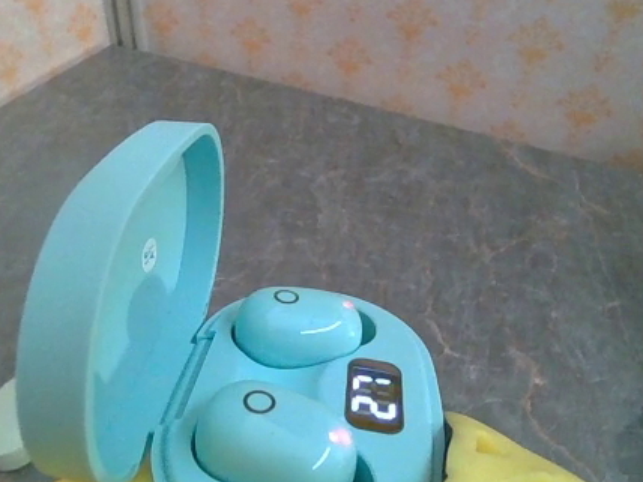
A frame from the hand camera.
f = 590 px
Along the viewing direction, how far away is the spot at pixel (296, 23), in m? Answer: I'd estimate 0.752 m.
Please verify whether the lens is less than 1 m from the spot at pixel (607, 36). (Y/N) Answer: Y
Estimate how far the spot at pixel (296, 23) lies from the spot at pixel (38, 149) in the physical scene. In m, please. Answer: 0.354 m or so.
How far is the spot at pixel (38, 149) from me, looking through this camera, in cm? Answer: It's roughly 60.7 cm from the lens.
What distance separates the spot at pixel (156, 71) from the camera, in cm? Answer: Estimated at 76.1 cm.
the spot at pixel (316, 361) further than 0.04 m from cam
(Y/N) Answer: Y
